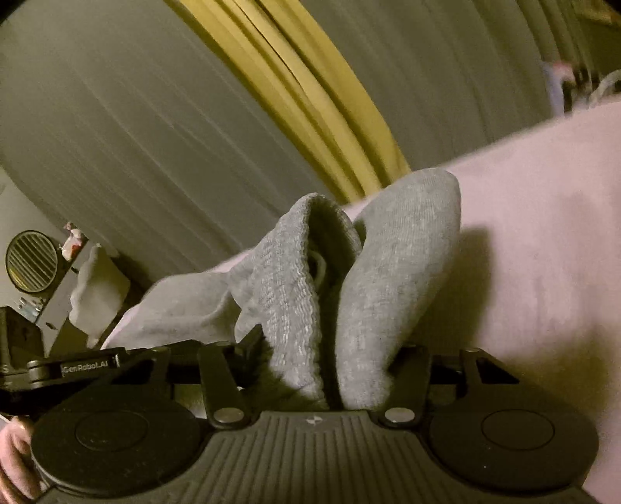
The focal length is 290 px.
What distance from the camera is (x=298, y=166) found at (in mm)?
1076

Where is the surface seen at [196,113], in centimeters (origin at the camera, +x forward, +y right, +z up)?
(89.4, -44.4, 54.7)

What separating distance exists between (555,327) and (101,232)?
182.4 cm

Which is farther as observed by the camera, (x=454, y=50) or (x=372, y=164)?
(x=372, y=164)

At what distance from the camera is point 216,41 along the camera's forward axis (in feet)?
2.357

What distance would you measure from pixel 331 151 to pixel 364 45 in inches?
16.68

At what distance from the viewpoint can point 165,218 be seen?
1244 mm

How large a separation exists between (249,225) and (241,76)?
0.665m

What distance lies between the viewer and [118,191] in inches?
44.27

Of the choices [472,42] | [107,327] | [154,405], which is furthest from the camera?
[107,327]

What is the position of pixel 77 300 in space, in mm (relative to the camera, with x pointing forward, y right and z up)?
(1097, -1234, -201)

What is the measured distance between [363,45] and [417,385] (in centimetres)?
102.9

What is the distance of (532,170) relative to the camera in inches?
9.98

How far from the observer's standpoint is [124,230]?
1293 millimetres

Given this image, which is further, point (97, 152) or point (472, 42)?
point (97, 152)

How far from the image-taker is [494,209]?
10.19 inches

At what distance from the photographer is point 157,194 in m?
1.141

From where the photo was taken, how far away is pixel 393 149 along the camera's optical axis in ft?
3.419

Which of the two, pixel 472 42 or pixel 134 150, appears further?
pixel 134 150

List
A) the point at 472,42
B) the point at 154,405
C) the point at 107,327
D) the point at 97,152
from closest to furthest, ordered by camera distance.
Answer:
the point at 154,405 → the point at 472,42 → the point at 97,152 → the point at 107,327

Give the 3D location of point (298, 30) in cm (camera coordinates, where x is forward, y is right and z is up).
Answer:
(72.2, -6.1, 76.3)

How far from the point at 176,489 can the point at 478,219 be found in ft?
1.026

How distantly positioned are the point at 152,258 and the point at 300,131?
108.7cm
